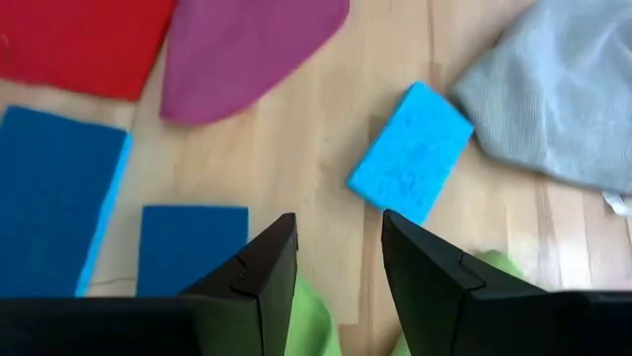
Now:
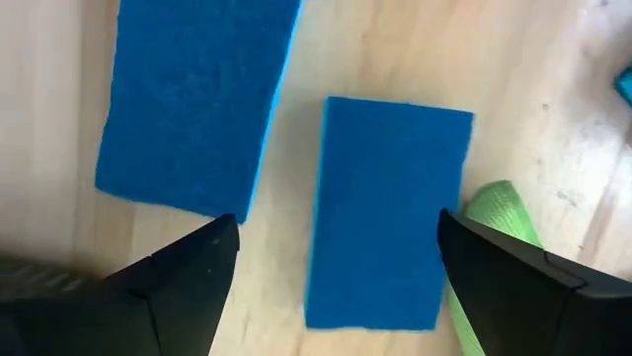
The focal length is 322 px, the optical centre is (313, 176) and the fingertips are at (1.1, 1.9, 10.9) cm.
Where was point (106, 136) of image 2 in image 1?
out of view
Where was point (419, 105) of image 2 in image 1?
[210, 206]
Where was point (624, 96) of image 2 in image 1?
[354, 191]
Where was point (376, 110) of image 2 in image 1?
[181, 211]
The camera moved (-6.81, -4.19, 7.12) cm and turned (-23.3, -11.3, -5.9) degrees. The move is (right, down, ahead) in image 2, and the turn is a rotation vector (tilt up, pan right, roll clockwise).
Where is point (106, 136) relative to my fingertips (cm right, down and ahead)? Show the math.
In image 1: out of view, so can't triangulate
Depth by eye ~ 12.9 cm
Right of the camera = (x - centre x) * depth / focal length = (106 - 313) * 12.9 / 322 = -8.3 cm
Down from the camera = (y - centre y) * depth / focal length = (136 - 176) * 12.9 / 322 = -1.6 cm
Offset = (right, down, depth) - fingertips = (-8.3, -1.6, 12.9) - (1.1, 1.9, 10.9) = (-9.4, -3.5, 2.0) cm
Between the fingers? no
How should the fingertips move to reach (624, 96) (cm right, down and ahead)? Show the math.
In image 1: (354, 191)
Lens distortion: small
With the camera's turn undone = (354, 191) rotated by (23.3, 11.3, 5.9) degrees = (432, 60)
Shift in x = 432 - 624 = -192 px
Pixels from centre = 432 - 313 = 119 px
Depth = (focal length * move right - pixels from centre * move ahead) / shift = (322 * (-6.81) - 119 * 7.12) / (-192) = (-2192.82 - 847.28) / (-192) = -3040.1 / (-192) = 15.8 cm
Right of the camera ~ 15.5 cm
Down from the camera ~ -4.0 cm
Offset = (right, down, depth) - fingertips = (15.5, -4.0, 15.8) - (1.1, 1.9, 10.9) = (14.4, -5.9, 4.9) cm
Between the fingers? no
